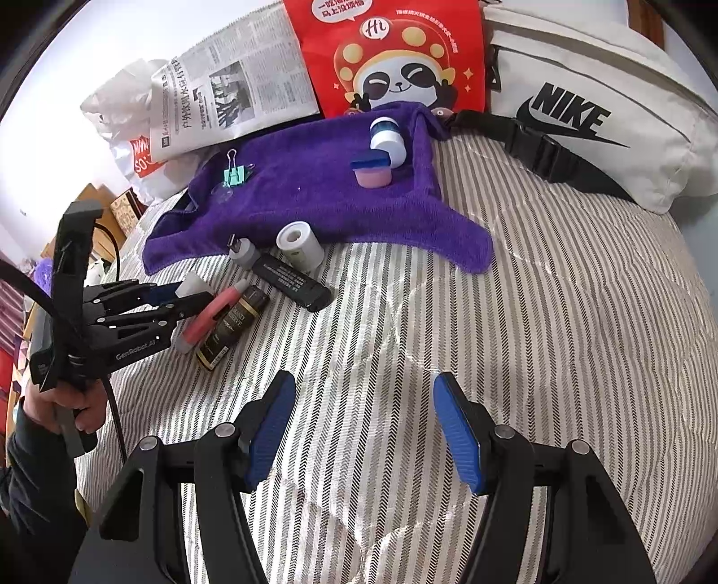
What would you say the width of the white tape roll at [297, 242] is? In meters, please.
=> 0.027 meters, roughly.
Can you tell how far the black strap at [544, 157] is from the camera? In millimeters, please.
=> Approximately 206 millimeters.
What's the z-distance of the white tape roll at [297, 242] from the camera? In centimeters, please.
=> 19.6 centimeters, roughly.
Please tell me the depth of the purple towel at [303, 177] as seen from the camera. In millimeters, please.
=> The depth is 295 millimeters.
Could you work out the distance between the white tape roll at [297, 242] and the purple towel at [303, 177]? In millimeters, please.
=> It's about 145 millimeters.
